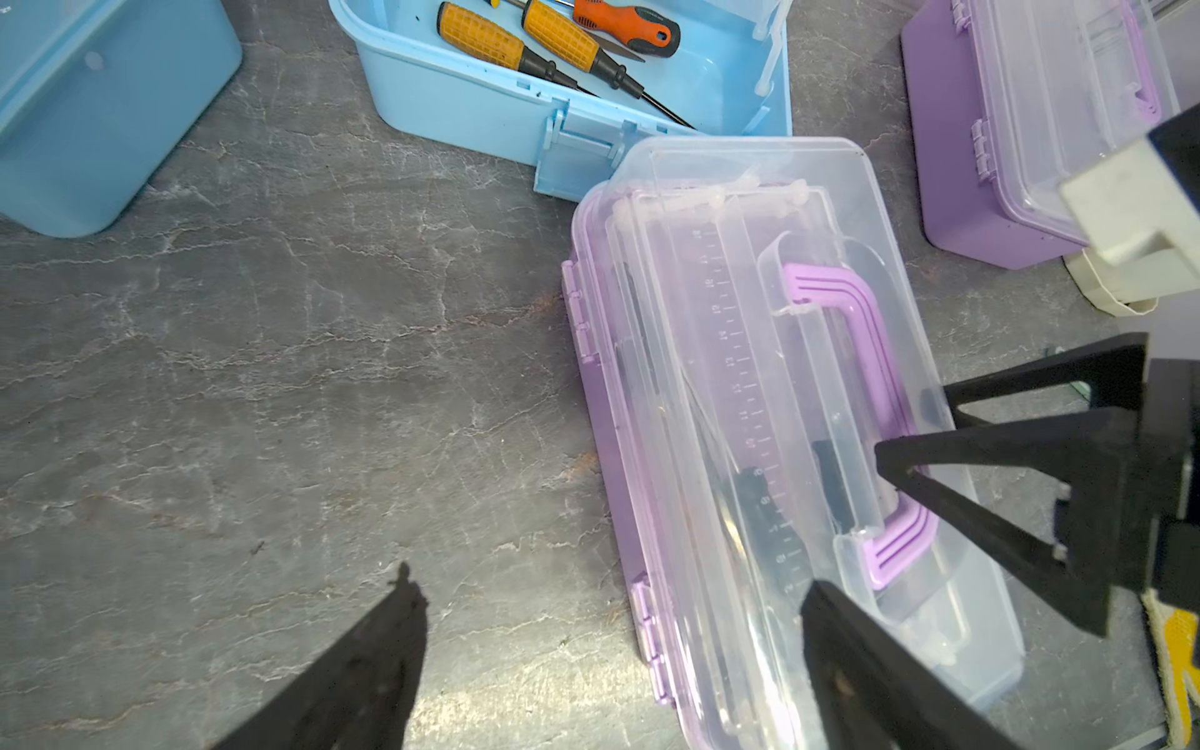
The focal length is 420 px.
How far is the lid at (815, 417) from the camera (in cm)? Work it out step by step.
True size ~ 14.2 cm
Edge pixels: (625, 472), (938, 383)
Apparent size = sqrt((938 - 625)**2 + (472 - 383)**2) = 325 px
Distance from the camera = focal length * true size / apparent size = 420 * 14.2 / 325 = 18.4 cm
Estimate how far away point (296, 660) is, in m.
0.205
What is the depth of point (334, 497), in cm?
22.2
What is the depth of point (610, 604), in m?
0.256
